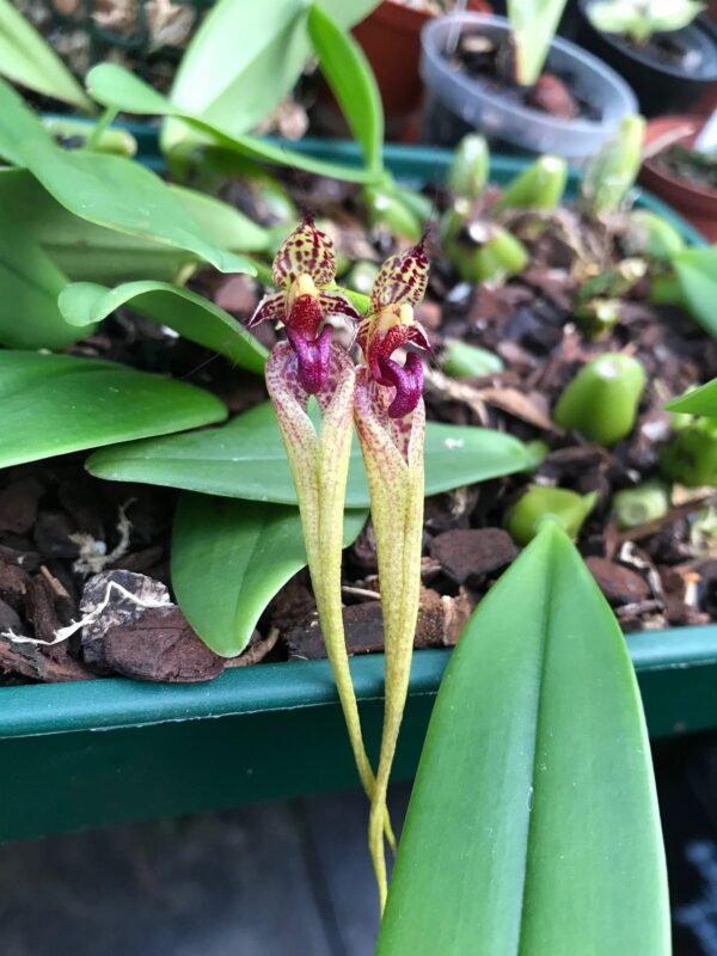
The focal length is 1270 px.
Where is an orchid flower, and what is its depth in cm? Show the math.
Location: (392, 485)
Edge pixels: (382, 906), (397, 256)
Size in the image = √((397 - 382)² + (906 - 256)²) = 650 px
Real size ≈ 14.3 cm
Depth = focal length · real size / size in the image = 1270 · 14.3 / 650 = 27.9 cm
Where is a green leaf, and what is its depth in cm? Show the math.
Location: (270, 475)
Edge pixels: (87, 464), (532, 457)
Size in the image = √((532 - 87)² + (464 - 457)²) = 445 px
Real size ≈ 11.2 cm
Depth = focal length · real size / size in the image = 1270 · 11.2 / 445 = 32.0 cm
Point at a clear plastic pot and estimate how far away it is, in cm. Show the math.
Location: (507, 109)
Edge pixels: (421, 71), (636, 111)
Size in the image = √((636 - 421)² + (111 - 71)²) = 219 px
Real size ≈ 9.2 cm
Depth = focal length · real size / size in the image = 1270 · 9.2 / 219 = 53.4 cm
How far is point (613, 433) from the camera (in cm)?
39.7
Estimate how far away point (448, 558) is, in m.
0.350
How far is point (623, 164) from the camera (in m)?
0.482
